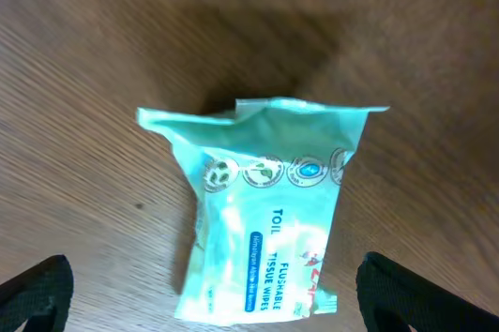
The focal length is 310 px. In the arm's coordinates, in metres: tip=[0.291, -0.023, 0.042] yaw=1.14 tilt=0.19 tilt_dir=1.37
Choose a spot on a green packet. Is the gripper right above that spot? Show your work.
Green packet: pixel (264, 157)
Spot straight below the gripper: (207, 228)
Gap right in the picture ~ 0.019 m
Gap up in the picture ~ 0.031 m
Picture right, in the arm's axes = (cos(yaw), sin(yaw)) = (cos(1.14), sin(1.14)) = (0.418, 0.909)
Picture up, in the arm's axes = (-sin(yaw), cos(yaw)) = (-0.909, 0.418)
Move = gap right * picture right + gap up * picture up = 0.019 * (0.418, 0.909) + 0.031 * (-0.909, 0.418) = (-0.020, 0.030) m
Goal = tip + move = (0.291, -0.023) + (-0.020, 0.030) = (0.271, 0.007) m
Distance to move = sqrt((-0.020)**2 + 0.030**2) = 0.036 m
Lined up (within 0.02 m)? 0.036 >= 0.02, so no
